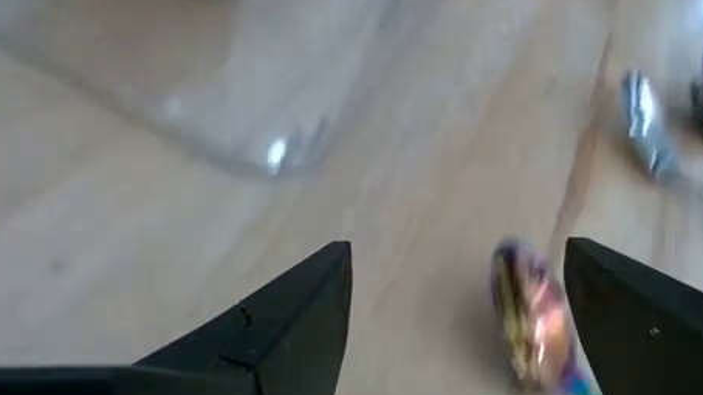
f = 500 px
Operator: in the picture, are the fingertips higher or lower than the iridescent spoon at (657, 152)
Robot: lower
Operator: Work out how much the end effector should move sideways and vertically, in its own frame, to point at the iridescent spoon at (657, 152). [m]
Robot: right: 0.120 m, down: 0.026 m
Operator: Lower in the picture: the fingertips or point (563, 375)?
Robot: point (563, 375)
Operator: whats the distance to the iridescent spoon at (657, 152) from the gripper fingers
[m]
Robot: 0.195 m
